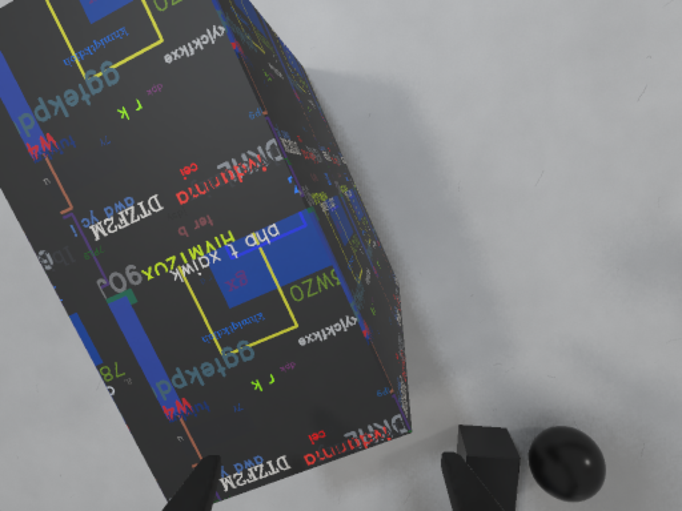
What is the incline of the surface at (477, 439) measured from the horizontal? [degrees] 90°
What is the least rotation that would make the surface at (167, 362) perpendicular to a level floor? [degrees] 90°
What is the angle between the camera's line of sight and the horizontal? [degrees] 79°
